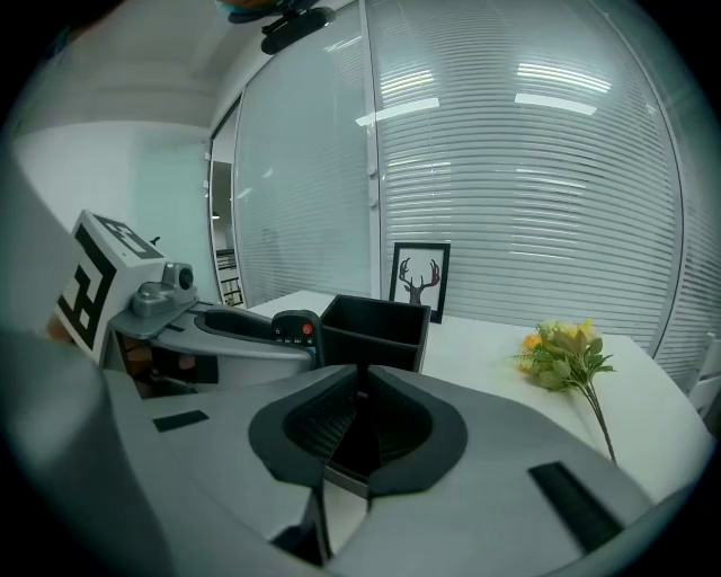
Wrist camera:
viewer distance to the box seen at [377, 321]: 23 cm
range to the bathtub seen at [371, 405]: can't see any bathtub
